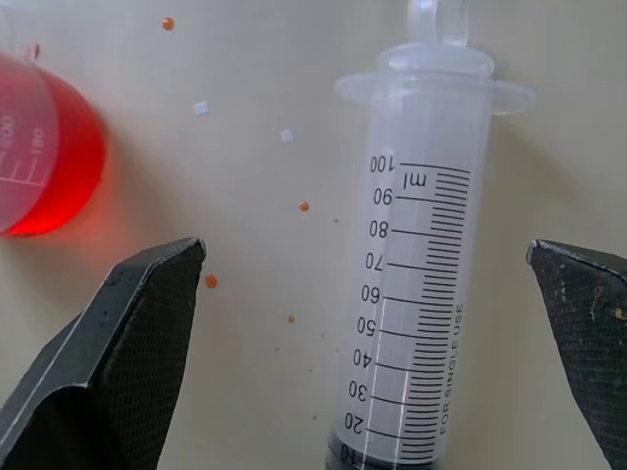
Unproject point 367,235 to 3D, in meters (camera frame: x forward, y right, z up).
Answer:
(0.147, 0.016, 0.000)

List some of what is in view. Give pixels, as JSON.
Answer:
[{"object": "clear syringe", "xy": [419, 294]}]

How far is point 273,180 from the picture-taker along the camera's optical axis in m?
0.17

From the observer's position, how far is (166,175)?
0.560 feet

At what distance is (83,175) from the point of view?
0.16 meters

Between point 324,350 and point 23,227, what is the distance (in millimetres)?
110

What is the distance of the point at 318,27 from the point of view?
0.538 ft

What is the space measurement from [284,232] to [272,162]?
25mm

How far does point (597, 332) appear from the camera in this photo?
0.08 m

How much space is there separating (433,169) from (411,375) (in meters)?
0.06

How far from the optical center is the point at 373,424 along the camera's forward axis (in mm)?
141

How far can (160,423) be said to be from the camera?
0.238 feet

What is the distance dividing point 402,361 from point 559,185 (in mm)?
75

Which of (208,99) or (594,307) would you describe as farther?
(208,99)

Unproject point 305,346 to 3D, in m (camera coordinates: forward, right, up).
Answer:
(0.165, -0.003, -0.038)

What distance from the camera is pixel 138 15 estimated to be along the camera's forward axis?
0.17 metres

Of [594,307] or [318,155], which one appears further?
[318,155]
